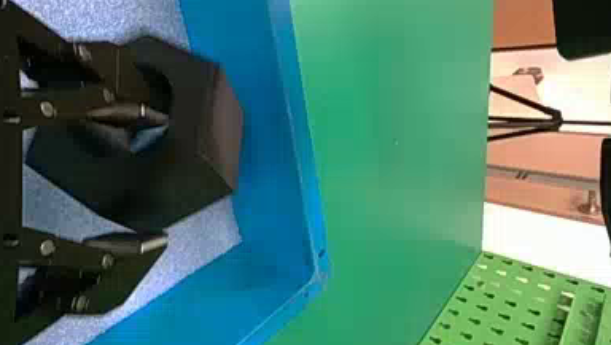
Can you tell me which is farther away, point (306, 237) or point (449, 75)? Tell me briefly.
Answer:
That's point (449, 75).
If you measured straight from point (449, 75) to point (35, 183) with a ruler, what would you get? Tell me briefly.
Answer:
About 65.2 centimeters apart.
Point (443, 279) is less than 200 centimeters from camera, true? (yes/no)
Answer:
Yes.
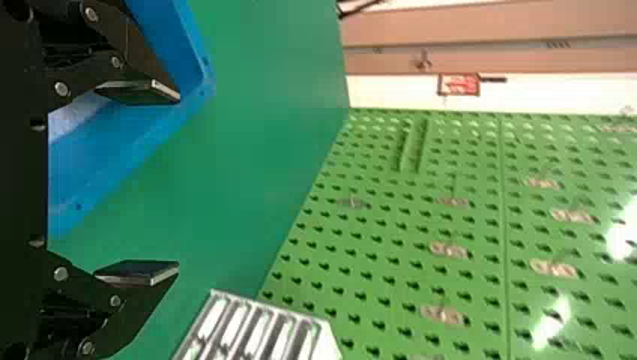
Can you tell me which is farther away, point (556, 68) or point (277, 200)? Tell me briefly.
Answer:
That's point (556, 68).
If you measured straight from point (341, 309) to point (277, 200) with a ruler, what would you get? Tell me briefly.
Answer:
About 28.1 centimeters apart.
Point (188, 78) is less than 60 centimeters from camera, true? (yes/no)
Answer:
Yes.
